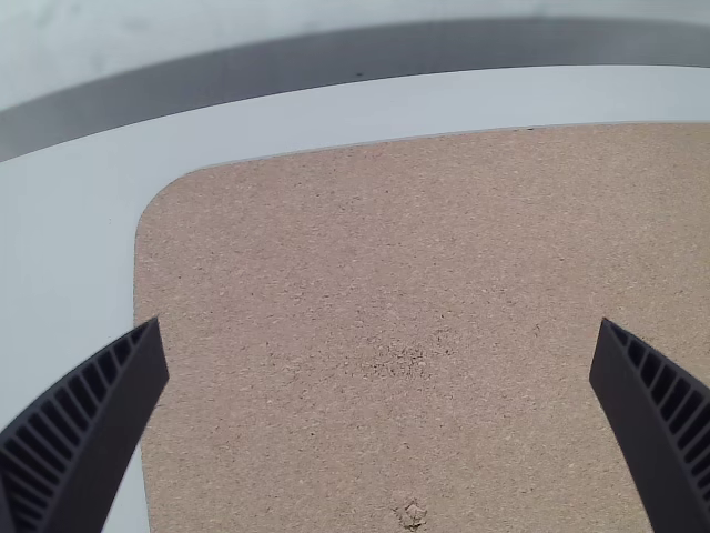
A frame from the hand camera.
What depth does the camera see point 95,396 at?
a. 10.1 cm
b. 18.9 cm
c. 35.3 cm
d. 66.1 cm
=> a
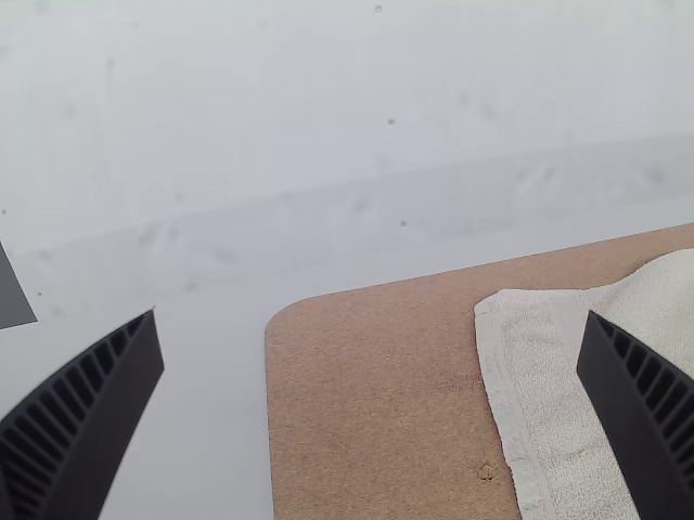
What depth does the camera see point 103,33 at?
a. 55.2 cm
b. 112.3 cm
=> a
